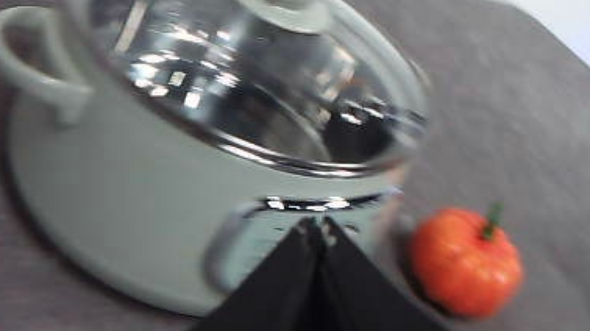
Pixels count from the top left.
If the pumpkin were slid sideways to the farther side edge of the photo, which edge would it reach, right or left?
left
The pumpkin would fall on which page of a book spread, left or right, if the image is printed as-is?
right
